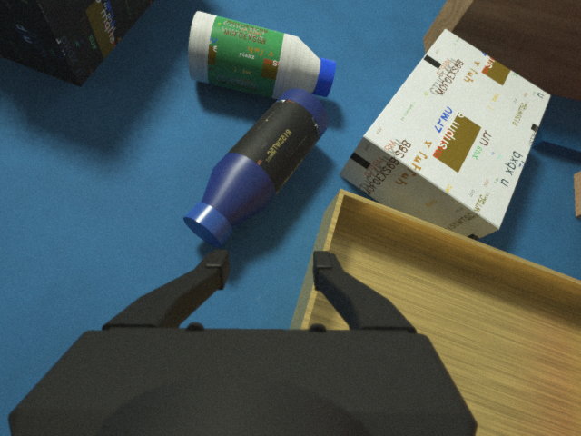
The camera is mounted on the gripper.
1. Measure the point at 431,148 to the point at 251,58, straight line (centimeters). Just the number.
15.3
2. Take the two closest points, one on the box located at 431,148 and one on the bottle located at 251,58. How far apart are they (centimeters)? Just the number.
4.8
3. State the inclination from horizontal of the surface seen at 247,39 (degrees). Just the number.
16
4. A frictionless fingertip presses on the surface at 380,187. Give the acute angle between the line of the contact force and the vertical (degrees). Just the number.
90
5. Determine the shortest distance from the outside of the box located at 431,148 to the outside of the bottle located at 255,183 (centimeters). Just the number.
2.9
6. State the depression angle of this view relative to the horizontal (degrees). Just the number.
64
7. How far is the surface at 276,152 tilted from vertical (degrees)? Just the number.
68
